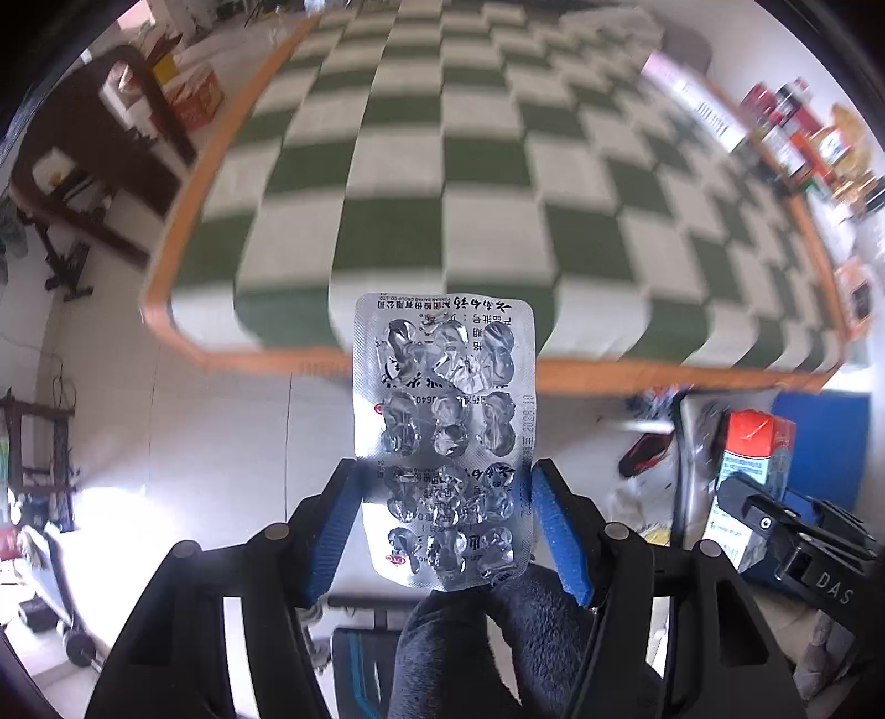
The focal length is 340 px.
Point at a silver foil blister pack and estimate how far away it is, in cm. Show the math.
Pixel: (443, 368)
Opposite edges: (355, 442), (533, 442)
Size in the image = 533 − 355 = 178 px
Physical size ≈ 6.5 cm
Distance = focal length × physical size / size in the image = 340 × 6.5 / 178 = 12.4 cm
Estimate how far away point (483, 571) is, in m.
0.117
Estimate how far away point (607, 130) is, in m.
0.268
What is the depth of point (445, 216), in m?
0.232
